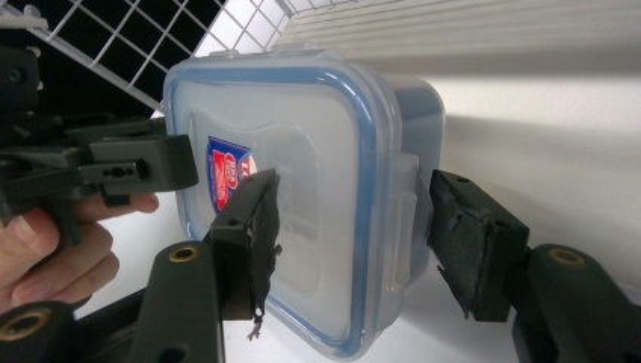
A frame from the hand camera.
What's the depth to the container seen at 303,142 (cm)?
9.0 centimetres
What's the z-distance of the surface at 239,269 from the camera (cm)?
7.2 centimetres
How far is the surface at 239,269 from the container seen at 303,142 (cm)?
3.8 centimetres
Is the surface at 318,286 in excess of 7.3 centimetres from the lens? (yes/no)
yes
